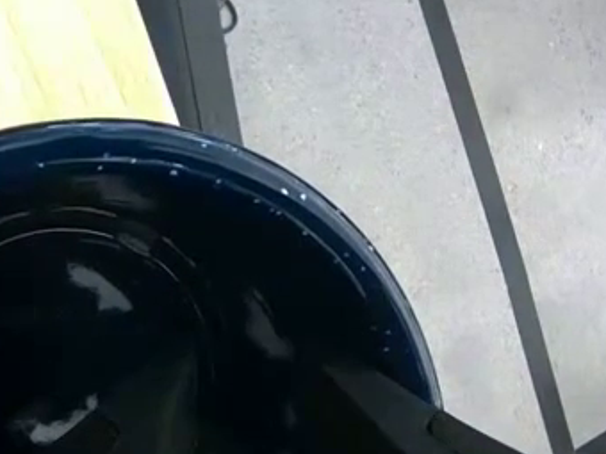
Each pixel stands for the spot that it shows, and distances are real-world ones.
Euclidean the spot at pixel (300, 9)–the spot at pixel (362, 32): 0.160m
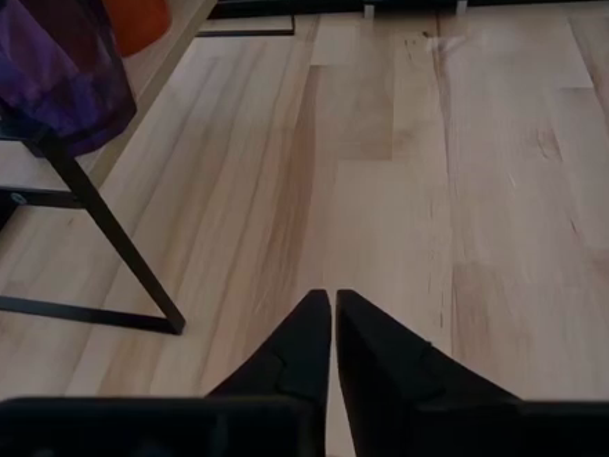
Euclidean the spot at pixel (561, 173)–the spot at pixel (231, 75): 0.353m
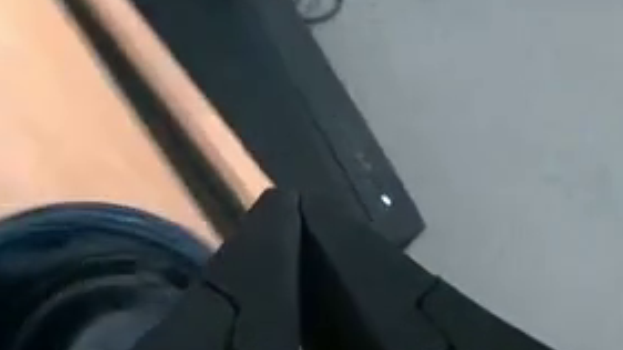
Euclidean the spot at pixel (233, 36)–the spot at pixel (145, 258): 0.644m
